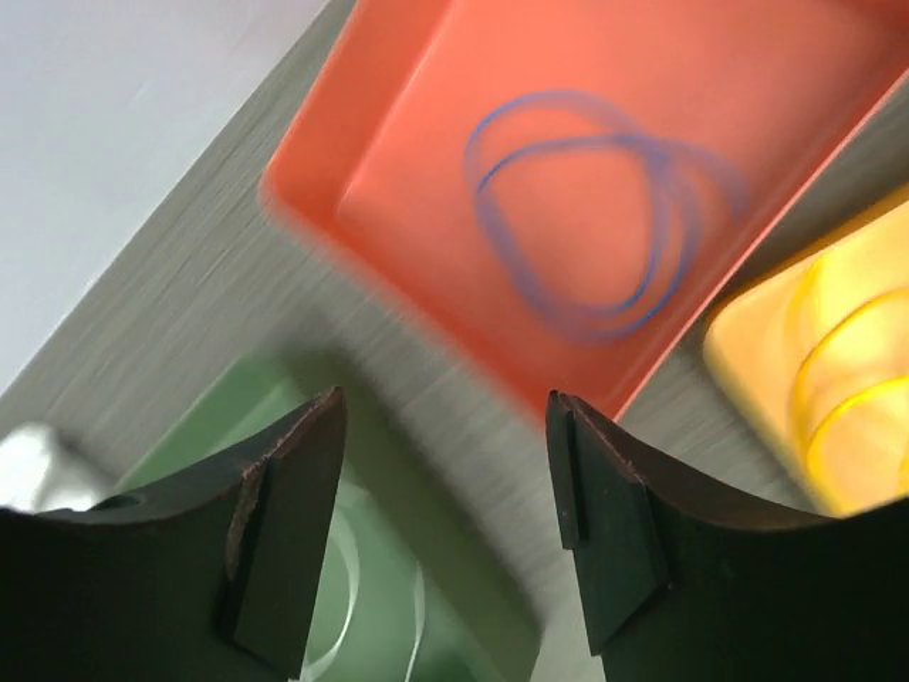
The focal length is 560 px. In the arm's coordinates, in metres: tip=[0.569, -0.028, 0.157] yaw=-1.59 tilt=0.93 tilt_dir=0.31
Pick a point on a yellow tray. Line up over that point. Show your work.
Yellow tray: pixel (759, 341)
Spot straight below the gripper: (555, 375)
Gap right in the picture ≈ 0.088 m
Gap up in the picture ≈ 0.018 m
Picture right, in the arm's axes = (cos(yaw), sin(yaw)) = (cos(-1.59), sin(-1.59)) = (-0.019, -1.000)
Picture up, in the arm's axes = (-sin(yaw), cos(yaw)) = (1.000, -0.019)
Move = gap right × picture right + gap up × picture up = 0.088 × (-0.019, -1.000) + 0.018 × (1.000, -0.019) = (0.016, -0.088) m
New position = tip + move = (0.569, -0.028) + (0.016, -0.088) = (0.585, -0.116) m
Length of the move = √(0.016² + (-0.088)²) = 0.089 m
Already lined up (within 0.02 m)? 0.089 ≥ 0.02, so no
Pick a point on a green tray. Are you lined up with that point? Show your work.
Green tray: pixel (387, 536)
Spot straight below the gripper: (555, 375)
Gap right in the picture ≈ -0.062 m
Gap up in the picture ≈ -0.070 m
Picture right, in the arm's axes = (cos(yaw), sin(yaw)) = (cos(-1.59), sin(-1.59)) = (-0.019, -1.000)
Picture up, in the arm's axes = (-sin(yaw), cos(yaw)) = (1.000, -0.019)
Move = gap right × picture right + gap up × picture up = -0.062 × (-0.019, -1.000) + (-0.070) × (1.000, -0.019) = (-0.069, 0.063) m
New position = tip + move = (0.569, -0.028) + (-0.069, 0.063) = (0.500, 0.035) m
Length of the move = √((-0.069)² + 0.063²) = 0.093 m
Lined up (within 0.02 m)? 0.093 ≥ 0.02, so no
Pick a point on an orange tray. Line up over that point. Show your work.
Orange tray: pixel (764, 84)
Spot straight below the gripper: (555, 375)
Gap right in the picture ≈ 0.088 m
Gap up in the picture ≈ 0.125 m
Picture right, in the arm's axes = (cos(yaw), sin(yaw)) = (cos(-1.59), sin(-1.59)) = (-0.019, -1.000)
Picture up, in the arm's axes = (-sin(yaw), cos(yaw)) = (1.000, -0.019)
Move = gap right × picture right + gap up × picture up = 0.088 × (-0.019, -1.000) + 0.125 × (1.000, -0.019) = (0.123, -0.090) m
New position = tip + move = (0.569, -0.028) + (0.123, -0.090) = (0.692, -0.118) m
Length of the move = √(0.123² + (-0.090)²) = 0.152 m
Already lined up (within 0.02 m)? 0.152 ≥ 0.02, so no
